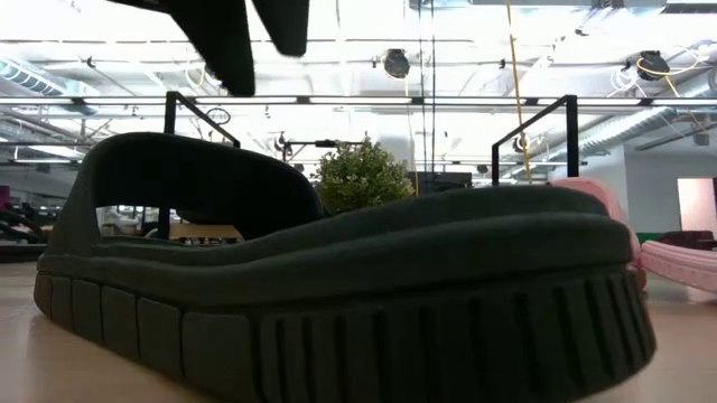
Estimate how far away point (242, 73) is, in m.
0.161
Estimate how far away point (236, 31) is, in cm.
16.5
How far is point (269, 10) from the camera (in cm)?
12.6
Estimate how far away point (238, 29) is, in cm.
16.5
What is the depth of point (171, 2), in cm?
15.2
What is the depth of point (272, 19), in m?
0.127
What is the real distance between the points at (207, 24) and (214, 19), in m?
0.005
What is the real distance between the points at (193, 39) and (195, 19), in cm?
0.8
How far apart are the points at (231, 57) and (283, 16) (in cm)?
4.1
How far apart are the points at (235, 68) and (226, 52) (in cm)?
0.8
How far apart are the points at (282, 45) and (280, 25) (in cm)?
0.7
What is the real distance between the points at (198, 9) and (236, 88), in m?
0.036
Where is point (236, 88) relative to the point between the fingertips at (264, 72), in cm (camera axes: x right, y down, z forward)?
-1.4, 0.4, 0.9
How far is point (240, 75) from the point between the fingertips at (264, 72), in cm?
1.8
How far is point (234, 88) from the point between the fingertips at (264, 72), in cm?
1.8
